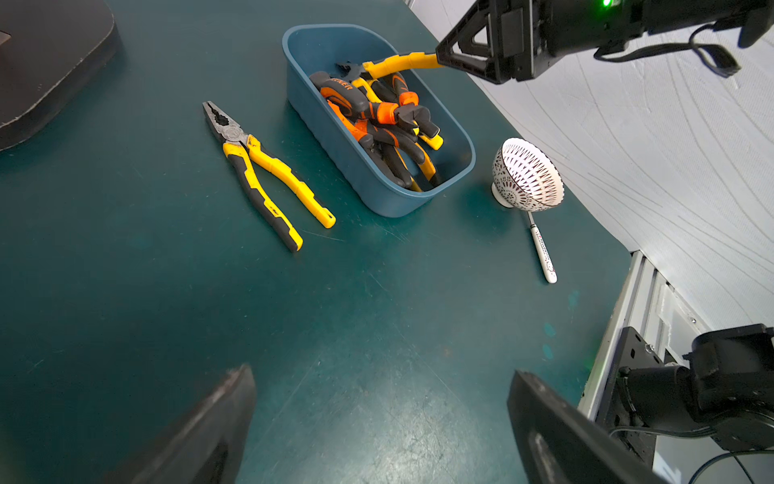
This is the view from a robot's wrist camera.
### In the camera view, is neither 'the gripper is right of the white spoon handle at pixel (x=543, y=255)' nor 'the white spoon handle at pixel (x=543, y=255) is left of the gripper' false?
No

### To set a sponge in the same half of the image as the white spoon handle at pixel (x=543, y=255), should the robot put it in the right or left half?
Right

